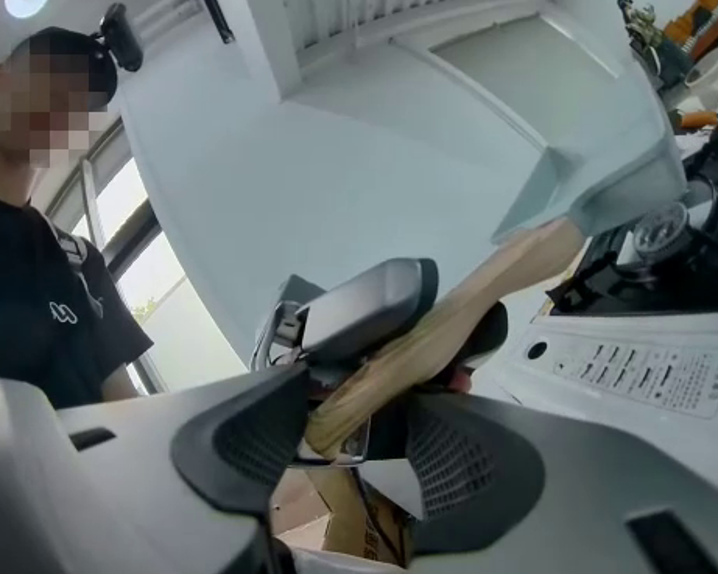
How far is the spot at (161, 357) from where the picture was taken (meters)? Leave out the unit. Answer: 1.441
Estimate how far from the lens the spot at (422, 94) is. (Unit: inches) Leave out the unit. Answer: 51.9
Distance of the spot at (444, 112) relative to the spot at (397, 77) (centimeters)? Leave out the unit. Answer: 48.0
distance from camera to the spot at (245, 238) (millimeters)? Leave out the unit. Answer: 1204
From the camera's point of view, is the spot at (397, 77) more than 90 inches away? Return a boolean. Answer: False
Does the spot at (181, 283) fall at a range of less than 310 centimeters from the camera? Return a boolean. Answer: True
